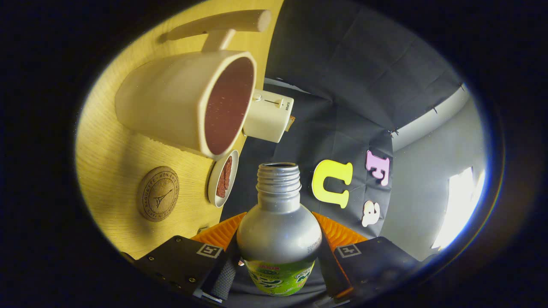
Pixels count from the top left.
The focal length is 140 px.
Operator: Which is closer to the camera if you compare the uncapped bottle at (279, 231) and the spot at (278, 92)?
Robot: the uncapped bottle at (279, 231)
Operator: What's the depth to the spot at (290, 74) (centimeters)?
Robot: 79.2 centimeters
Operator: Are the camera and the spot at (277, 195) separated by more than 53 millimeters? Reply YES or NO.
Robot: YES
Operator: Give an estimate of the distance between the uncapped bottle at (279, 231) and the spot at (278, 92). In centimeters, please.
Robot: 99.8 centimeters
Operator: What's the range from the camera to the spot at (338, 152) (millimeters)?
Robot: 869 millimeters
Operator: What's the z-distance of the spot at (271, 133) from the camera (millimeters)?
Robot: 478 millimeters
